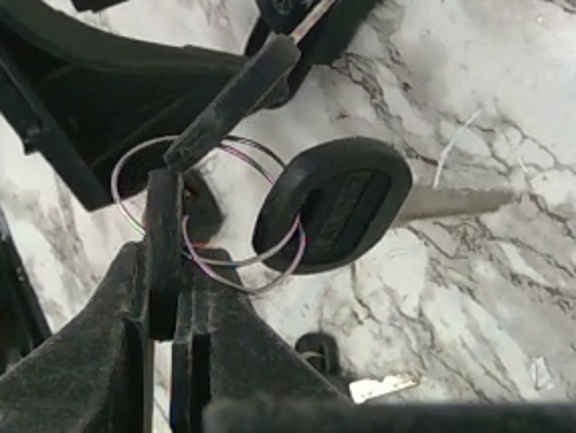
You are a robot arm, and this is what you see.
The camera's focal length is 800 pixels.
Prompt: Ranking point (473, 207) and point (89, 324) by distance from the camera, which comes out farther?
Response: Point (473, 207)

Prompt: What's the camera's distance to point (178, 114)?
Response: 10.9 in

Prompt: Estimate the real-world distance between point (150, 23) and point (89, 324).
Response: 15.3 in

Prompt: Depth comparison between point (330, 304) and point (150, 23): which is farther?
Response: Point (150, 23)

